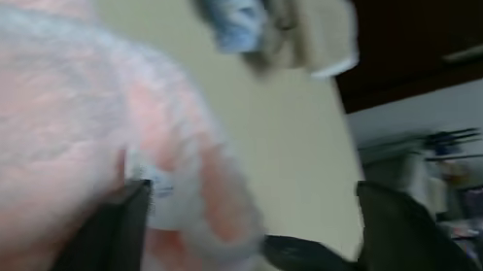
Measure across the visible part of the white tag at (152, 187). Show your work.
True size ≈ 3.1 cm
Edges: (135, 150), (173, 230)
Size in pixels = sqrt((173 - 135)^2 + (230 - 150)^2) = 89 px
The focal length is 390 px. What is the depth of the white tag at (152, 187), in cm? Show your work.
Distance from the camera = focal length * true size / size in pixels = 390 * 3.1 / 89 = 13.6 cm
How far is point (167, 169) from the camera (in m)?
0.141
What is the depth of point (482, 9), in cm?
150.1
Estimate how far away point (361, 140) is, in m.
1.871
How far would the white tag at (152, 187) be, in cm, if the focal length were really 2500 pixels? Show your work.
Distance from the camera = focal length * true size / size in pixels = 2500 * 3.1 / 89 = 87.1 cm
